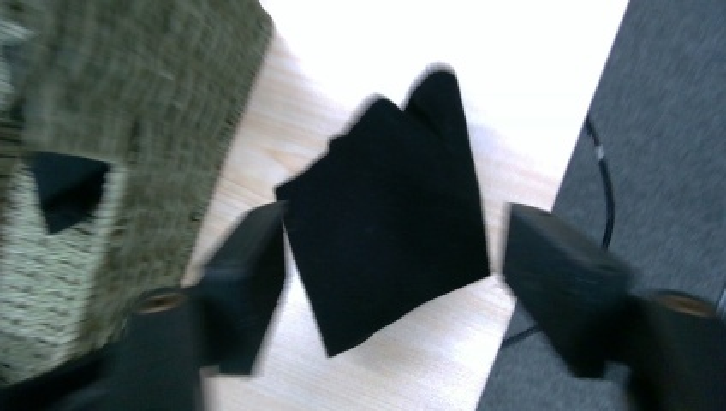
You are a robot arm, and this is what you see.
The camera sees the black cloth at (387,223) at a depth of 19 cm.
